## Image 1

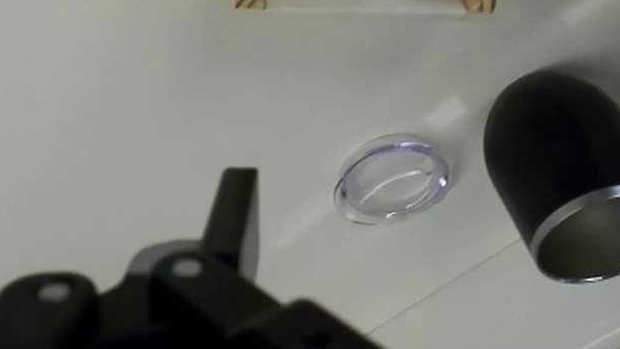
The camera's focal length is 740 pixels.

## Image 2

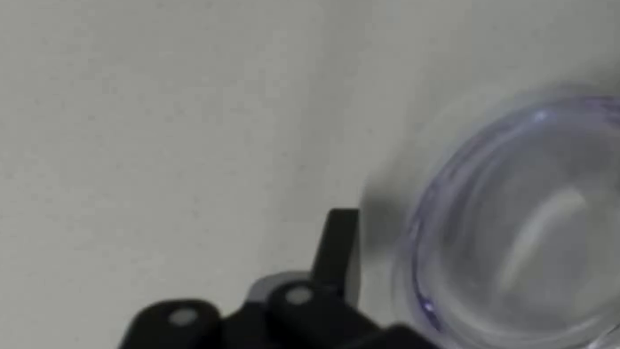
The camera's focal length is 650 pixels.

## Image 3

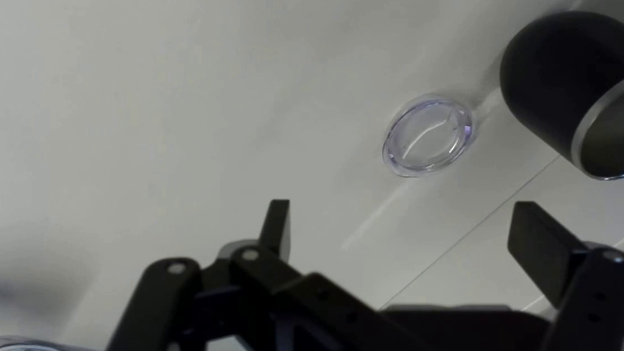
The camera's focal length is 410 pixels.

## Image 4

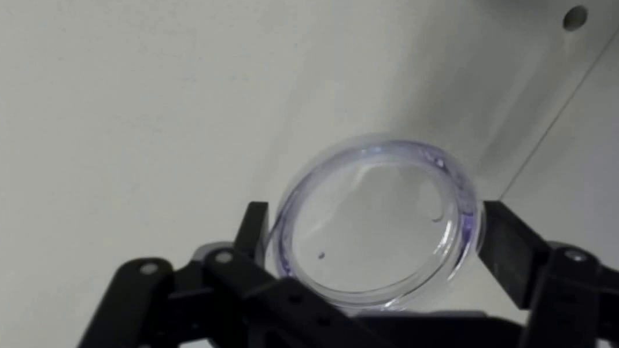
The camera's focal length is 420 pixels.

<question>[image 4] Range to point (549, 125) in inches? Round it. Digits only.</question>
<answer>11</answer>
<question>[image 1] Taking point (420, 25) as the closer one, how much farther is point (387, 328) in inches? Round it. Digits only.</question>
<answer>10</answer>
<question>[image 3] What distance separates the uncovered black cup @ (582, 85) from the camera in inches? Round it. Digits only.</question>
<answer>9</answer>
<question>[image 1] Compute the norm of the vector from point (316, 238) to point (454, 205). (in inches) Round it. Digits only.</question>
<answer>4</answer>
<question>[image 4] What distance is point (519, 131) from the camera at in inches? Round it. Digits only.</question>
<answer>11</answer>
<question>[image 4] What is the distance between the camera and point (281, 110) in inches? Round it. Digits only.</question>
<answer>9</answer>
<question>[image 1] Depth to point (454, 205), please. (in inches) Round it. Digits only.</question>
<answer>22</answer>
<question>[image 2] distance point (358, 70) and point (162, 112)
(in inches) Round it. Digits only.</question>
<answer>2</answer>
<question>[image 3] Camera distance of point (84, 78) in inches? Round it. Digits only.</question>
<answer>11</answer>
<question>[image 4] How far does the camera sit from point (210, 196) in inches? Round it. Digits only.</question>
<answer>10</answer>
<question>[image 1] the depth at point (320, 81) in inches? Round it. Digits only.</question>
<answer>17</answer>
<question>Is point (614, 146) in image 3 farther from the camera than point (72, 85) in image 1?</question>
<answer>No.</answer>
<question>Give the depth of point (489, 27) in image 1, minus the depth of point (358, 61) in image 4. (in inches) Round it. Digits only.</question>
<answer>8</answer>
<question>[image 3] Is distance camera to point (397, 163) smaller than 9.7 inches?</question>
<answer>No.</answer>
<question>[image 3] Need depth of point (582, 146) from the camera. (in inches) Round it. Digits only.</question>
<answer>10</answer>
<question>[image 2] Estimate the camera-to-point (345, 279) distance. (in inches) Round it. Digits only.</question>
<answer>5</answer>
